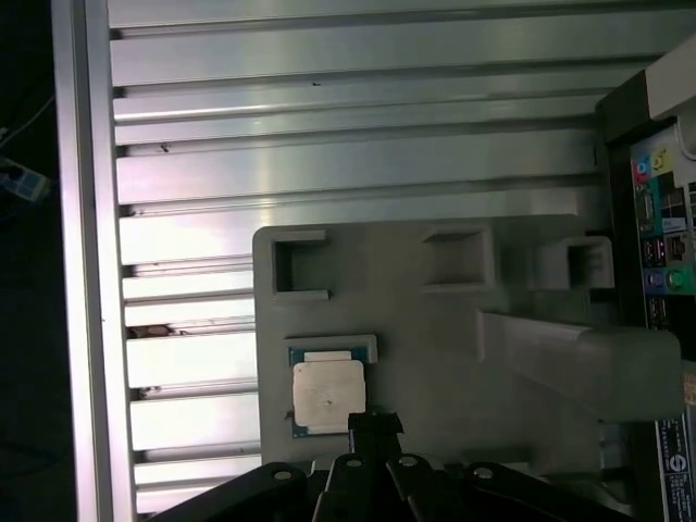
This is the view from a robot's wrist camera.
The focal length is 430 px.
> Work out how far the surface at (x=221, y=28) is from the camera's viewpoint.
approximately 11.3 in
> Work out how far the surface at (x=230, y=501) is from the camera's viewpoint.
approximately 3.7 in
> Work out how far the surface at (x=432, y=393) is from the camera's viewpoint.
approximately 10.8 in
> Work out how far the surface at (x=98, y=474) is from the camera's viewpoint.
approximately 10.7 in
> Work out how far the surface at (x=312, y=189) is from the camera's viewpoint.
approximately 11.2 in
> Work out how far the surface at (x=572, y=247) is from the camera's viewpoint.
approximately 9.8 in
